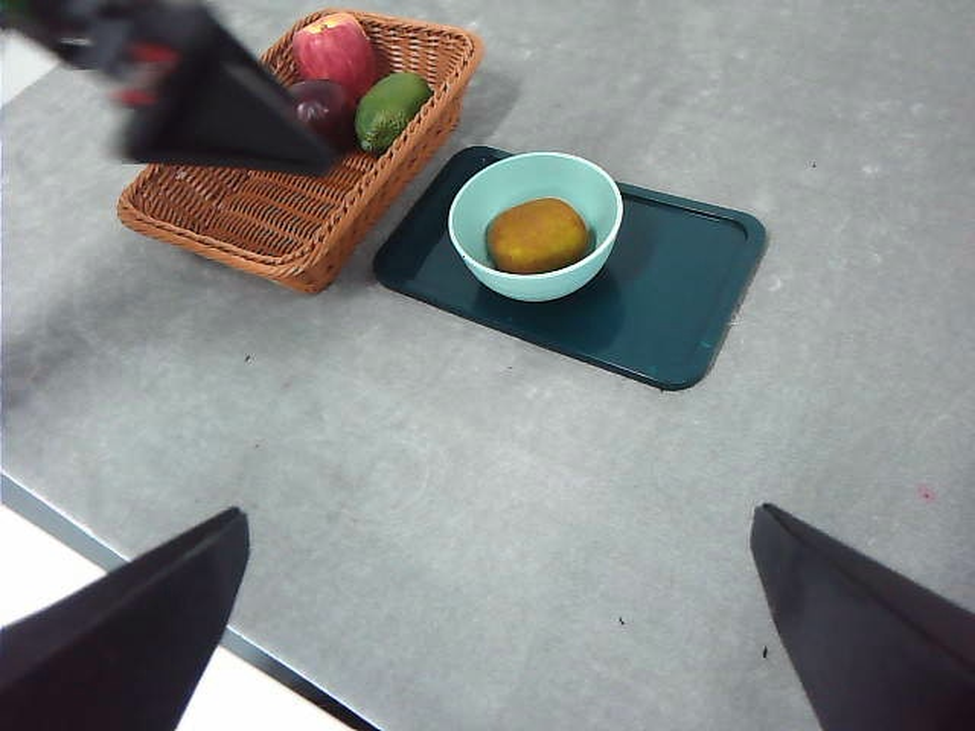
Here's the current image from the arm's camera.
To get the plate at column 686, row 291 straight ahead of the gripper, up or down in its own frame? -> For pointing at the plate at column 686, row 291, the required vertical shift in the end effector's frame is down.
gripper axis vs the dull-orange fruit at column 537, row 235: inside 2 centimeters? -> nope
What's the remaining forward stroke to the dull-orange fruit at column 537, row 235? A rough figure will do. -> Still 37 centimeters.
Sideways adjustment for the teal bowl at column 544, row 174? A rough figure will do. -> 3 centimeters to the right to line up with the teal bowl at column 544, row 174.
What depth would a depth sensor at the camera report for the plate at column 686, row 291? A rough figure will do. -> Approximately 49 centimeters.
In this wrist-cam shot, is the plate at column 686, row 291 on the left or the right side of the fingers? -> Right, that's it.
